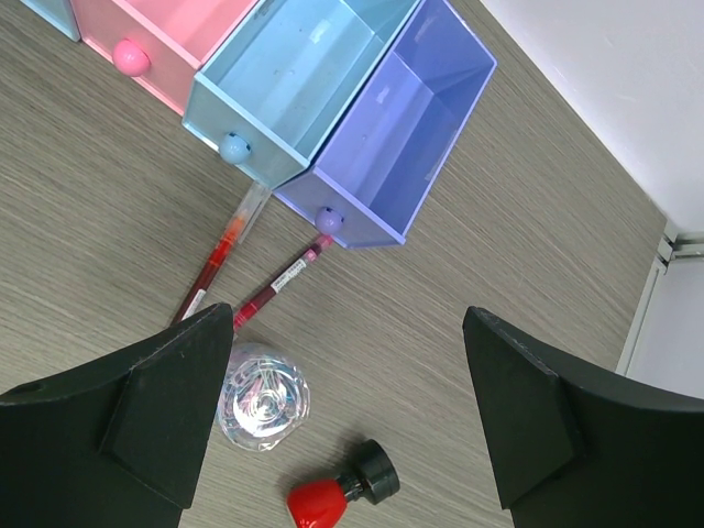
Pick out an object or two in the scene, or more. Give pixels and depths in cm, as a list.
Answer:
- light blue bin (297,78): 31.9 cm
- toppled red stamp (331,499): 29.2 cm

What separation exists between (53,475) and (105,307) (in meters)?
0.23

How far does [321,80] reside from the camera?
1.075 feet

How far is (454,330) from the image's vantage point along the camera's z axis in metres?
0.38

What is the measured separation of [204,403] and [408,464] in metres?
0.28

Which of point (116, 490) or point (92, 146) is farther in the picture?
point (92, 146)

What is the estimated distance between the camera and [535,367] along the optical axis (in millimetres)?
90

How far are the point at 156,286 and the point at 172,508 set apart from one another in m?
0.20

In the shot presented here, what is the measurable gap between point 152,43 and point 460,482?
39.6cm

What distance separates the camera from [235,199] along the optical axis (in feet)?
0.98

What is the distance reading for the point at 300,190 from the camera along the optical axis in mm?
281

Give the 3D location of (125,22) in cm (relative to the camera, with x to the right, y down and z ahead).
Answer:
(-11.5, -12.2, 21.6)

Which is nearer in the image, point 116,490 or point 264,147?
point 116,490

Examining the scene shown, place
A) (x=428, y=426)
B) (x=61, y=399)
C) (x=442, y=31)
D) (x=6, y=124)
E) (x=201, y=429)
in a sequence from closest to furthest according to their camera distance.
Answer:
(x=61, y=399), (x=201, y=429), (x=6, y=124), (x=442, y=31), (x=428, y=426)

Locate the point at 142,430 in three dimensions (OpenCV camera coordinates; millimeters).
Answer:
(-44, 35, 88)

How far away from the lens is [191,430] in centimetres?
11.5

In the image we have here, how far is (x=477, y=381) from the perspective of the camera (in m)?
0.13

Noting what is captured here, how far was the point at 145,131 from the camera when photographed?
0.28m
